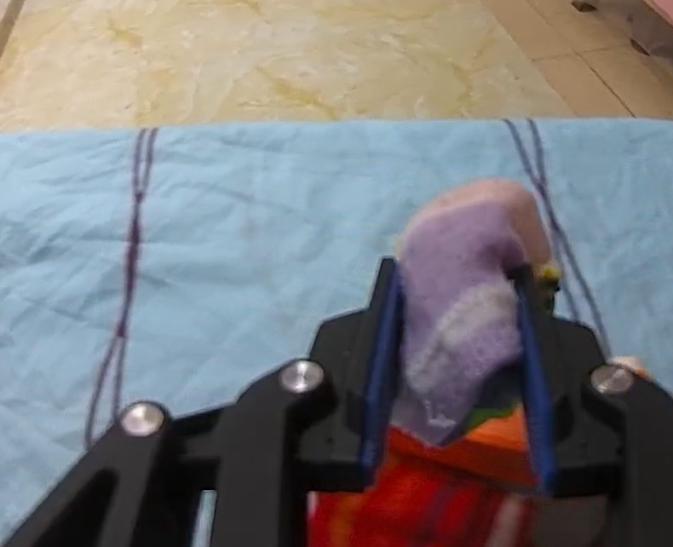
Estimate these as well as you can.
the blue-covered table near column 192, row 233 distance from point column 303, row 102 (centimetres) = 120.6
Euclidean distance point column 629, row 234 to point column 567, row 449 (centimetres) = 20.4
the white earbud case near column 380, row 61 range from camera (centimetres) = Can't see any white earbud case.
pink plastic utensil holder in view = No.
